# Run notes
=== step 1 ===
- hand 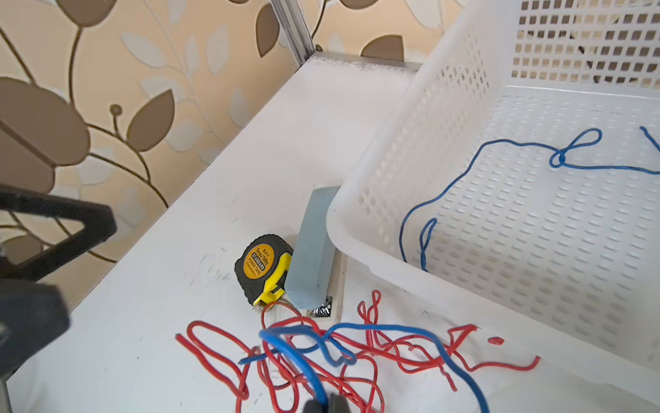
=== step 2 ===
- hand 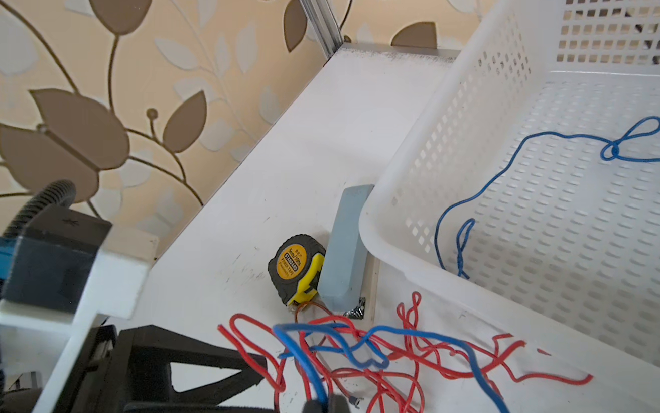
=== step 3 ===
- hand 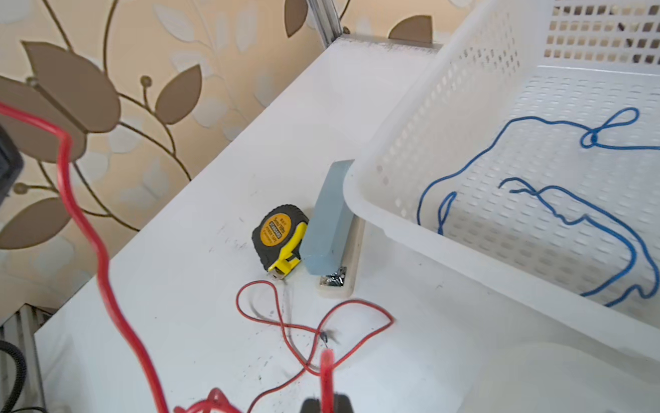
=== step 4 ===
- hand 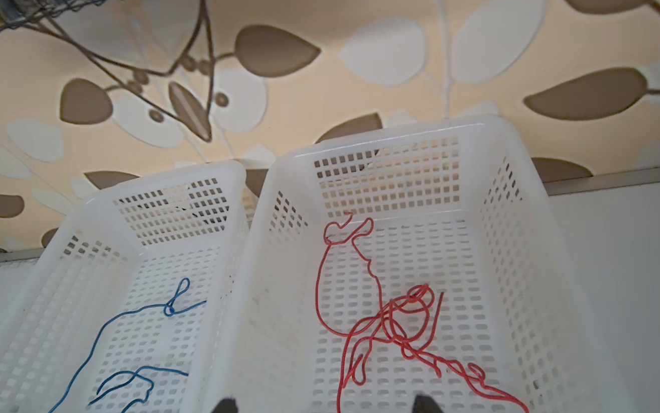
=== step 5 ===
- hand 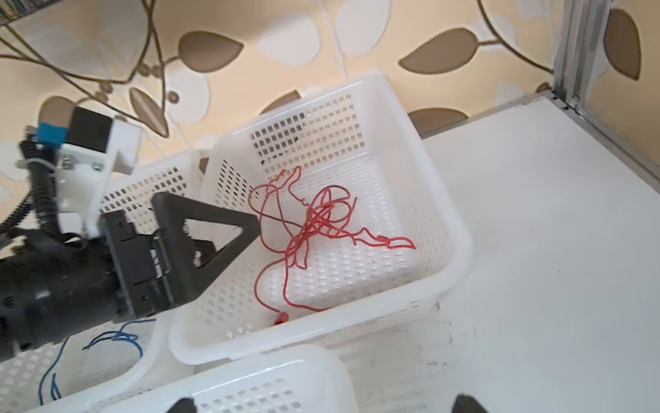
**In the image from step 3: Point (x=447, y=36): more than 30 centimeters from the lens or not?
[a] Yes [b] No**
a

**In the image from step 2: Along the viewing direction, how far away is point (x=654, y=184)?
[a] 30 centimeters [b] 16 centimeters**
a

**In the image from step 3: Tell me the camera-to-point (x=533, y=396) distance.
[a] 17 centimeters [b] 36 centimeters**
a

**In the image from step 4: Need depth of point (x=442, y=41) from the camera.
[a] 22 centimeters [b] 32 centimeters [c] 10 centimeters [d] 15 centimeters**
b

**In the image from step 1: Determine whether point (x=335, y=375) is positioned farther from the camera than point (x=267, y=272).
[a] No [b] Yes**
a

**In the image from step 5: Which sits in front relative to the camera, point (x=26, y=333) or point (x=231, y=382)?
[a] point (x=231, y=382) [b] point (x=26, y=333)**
b

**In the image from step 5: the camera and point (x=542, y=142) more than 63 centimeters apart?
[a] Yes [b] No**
b

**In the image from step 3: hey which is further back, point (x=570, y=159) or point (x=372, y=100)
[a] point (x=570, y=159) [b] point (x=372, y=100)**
b

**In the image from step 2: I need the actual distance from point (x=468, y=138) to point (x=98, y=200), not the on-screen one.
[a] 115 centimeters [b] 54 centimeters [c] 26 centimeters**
b

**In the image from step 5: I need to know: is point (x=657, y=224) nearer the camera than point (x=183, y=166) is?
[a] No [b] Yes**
b

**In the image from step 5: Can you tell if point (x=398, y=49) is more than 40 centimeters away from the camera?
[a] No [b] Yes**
b

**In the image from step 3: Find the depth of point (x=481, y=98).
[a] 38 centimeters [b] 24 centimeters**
a

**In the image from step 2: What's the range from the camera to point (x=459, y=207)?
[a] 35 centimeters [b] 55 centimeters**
a

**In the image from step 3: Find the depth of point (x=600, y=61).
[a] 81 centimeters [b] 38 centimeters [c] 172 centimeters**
b

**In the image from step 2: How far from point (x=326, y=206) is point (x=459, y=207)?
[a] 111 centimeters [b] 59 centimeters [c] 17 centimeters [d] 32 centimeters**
c

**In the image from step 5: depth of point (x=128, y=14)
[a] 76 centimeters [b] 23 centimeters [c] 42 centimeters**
c

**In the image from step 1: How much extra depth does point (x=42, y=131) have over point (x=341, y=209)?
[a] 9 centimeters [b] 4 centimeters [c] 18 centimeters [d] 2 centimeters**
c

